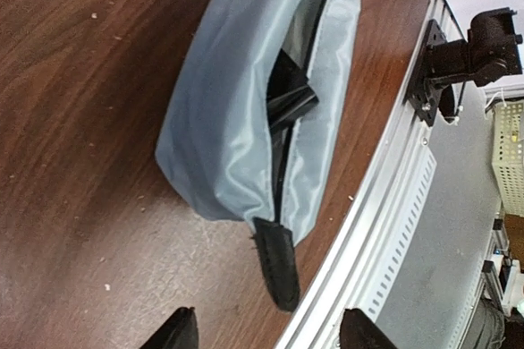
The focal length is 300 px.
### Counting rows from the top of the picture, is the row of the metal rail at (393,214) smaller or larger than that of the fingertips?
The row number is smaller for the metal rail at (393,214).

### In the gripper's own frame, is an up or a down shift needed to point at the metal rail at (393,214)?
It's down.

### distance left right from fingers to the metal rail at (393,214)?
Approximately 14.5 centimetres right.

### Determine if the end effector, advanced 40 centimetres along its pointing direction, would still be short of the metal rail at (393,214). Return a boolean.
False

